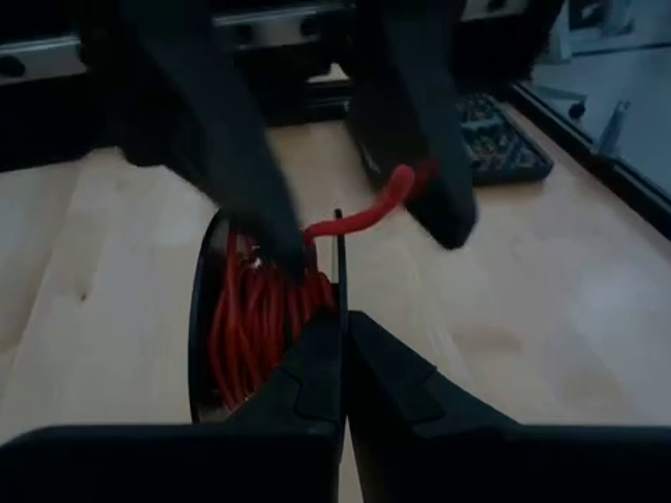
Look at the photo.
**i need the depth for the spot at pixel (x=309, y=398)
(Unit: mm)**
Maybe 64 millimeters.

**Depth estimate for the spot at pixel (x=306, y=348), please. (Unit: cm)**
Close to 8.2 centimeters.

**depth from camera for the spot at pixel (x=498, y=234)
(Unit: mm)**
About 399 millimeters.

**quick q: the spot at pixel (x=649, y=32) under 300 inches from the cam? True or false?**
True.

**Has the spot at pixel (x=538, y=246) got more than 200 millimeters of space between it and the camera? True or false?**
True.

